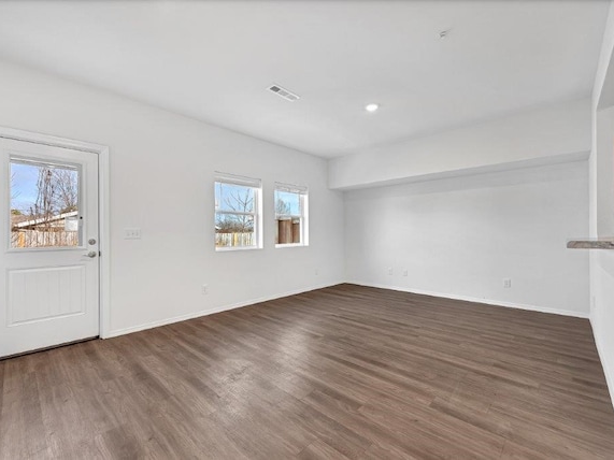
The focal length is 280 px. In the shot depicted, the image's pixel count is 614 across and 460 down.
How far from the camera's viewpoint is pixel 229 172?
4355 millimetres

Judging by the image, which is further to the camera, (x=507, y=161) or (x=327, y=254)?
(x=327, y=254)

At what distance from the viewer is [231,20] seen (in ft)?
6.86

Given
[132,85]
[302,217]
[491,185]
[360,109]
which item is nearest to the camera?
[132,85]

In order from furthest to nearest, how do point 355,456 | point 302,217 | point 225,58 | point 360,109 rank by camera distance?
point 302,217, point 360,109, point 225,58, point 355,456

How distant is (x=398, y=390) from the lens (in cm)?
208

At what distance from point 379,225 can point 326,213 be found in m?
1.17

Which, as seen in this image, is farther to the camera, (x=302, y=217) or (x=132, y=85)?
(x=302, y=217)

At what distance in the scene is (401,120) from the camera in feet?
13.2

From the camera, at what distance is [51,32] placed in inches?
87.0

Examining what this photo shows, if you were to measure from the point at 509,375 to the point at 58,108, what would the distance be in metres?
4.96

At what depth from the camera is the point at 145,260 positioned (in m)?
3.46

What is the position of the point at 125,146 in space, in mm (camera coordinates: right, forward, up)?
(-2182, 3310, 1001)

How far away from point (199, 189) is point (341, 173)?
9.96 feet

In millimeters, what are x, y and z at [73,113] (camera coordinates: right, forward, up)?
(-2513, 2962, 1257)

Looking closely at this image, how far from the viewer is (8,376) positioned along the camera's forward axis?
7.48 ft

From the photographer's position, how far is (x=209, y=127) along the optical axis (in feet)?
13.4

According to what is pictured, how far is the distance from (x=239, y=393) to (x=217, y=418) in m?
0.28

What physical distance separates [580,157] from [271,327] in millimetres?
4665

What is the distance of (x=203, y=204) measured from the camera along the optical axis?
13.3ft

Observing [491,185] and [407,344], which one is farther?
[491,185]

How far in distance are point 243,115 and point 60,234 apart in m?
2.55

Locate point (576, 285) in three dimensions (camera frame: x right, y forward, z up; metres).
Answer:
(3.77, 3.92, -0.77)
